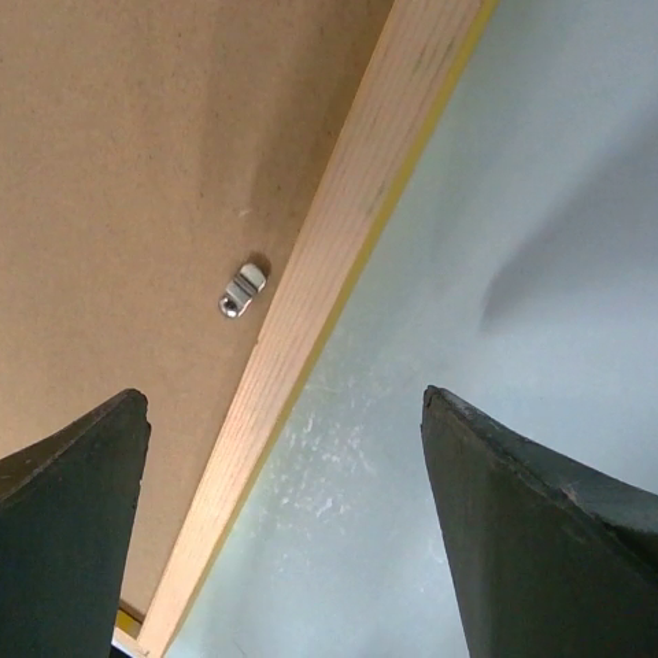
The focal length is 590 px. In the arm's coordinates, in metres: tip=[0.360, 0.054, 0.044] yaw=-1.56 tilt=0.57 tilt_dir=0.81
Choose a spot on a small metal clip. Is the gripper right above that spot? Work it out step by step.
Small metal clip: at (246, 284)
Going straight down, the gripper lands at: (313, 362)
Gap right in the image ≈ -0.023 m
Gap up in the image ≈ 0.018 m
Image right, in the arm's axes = (cos(yaw), sin(yaw)) = (cos(-1.56), sin(-1.56)) = (0.011, -1.000)
Image up, in the arm's axes = (-sin(yaw), cos(yaw)) = (1.000, 0.011)
Move = gap right * image right + gap up * image up = -0.023 * (0.011, -1.000) + 0.018 * (1.000, 0.011) = (0.018, 0.023) m
Goal = tip + move = (0.360, 0.054) + (0.018, 0.023) = (0.378, 0.077) m
Length of the move = sqrt(0.018^2 + 0.023^2) = 0.029 m
Lined up (within 0.02 m)? 0.029 >= 0.02, so no
